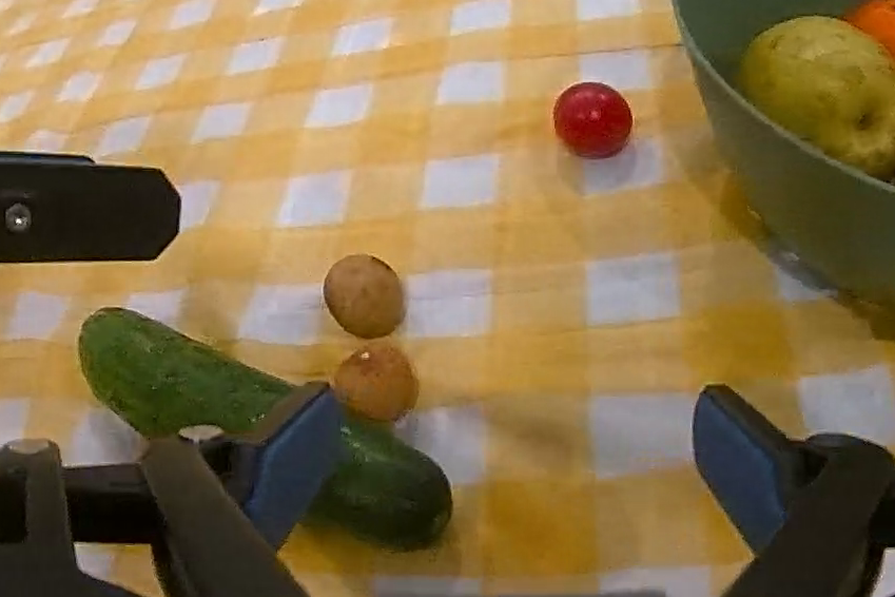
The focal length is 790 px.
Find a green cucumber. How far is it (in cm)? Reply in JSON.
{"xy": [158, 378], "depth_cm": 22.8}
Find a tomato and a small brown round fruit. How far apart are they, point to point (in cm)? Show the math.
Tomato: pixel (591, 116), depth ≈ 29.6 cm
Small brown round fruit: pixel (363, 288), depth ≈ 25.6 cm
Offset across the image ≈ 9.9 cm
Depth offset = 29.6 - 25.6 = 4.0 cm
Total distance = sqrt(offset across the image^2 + depth offset^2) = sqrt(9.9^2 + 4.0^2) = 10.7 cm
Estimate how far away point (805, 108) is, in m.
0.228
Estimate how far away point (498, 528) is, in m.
0.216
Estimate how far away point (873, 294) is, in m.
0.216
